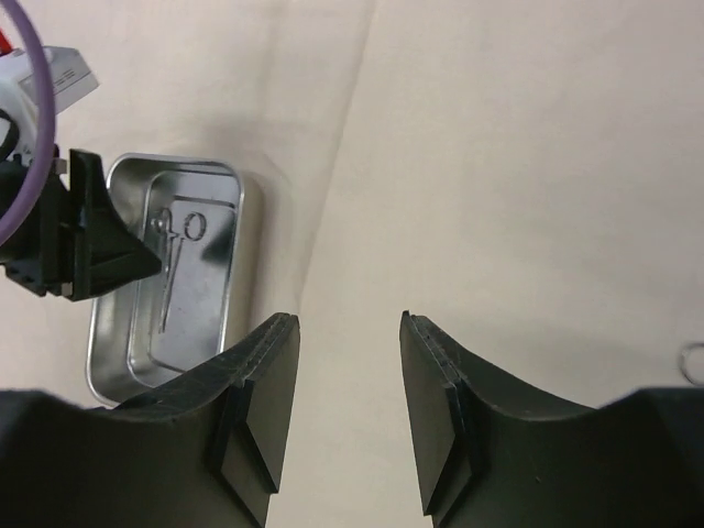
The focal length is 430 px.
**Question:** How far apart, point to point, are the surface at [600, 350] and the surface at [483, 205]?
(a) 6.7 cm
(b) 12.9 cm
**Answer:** b

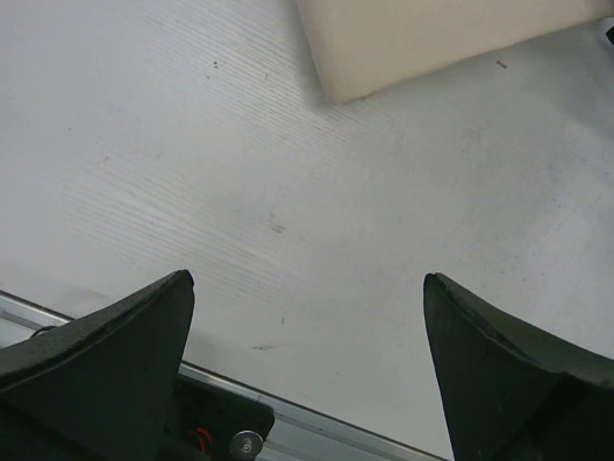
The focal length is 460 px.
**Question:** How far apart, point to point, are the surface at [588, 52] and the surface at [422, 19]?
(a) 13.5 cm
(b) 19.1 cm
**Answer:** b

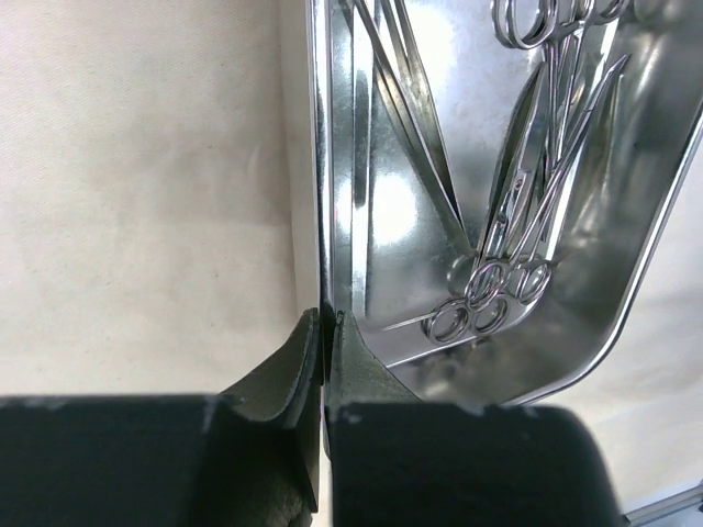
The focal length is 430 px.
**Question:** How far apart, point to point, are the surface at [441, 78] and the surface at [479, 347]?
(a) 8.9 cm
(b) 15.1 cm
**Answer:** b

